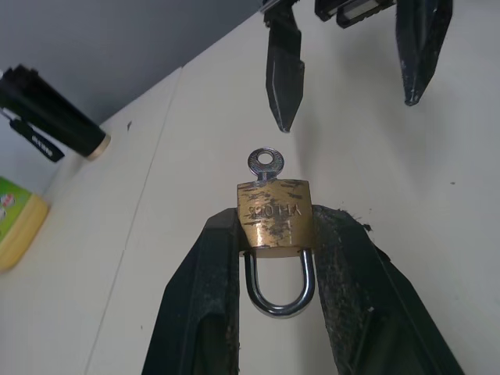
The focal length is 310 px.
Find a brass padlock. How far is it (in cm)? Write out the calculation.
Location: (275, 207)
Edges: (245, 235), (313, 228)
Size in the image = √((313 - 245)² + (235 - 228)²) = 68 px
Physical size ≈ 2.0 cm
Distance from the camera = focal length × physical size / size in the image = 310 × 2.0 / 68 = 9.1 cm
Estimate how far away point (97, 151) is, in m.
0.641
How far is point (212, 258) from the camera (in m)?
0.070
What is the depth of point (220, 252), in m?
0.071
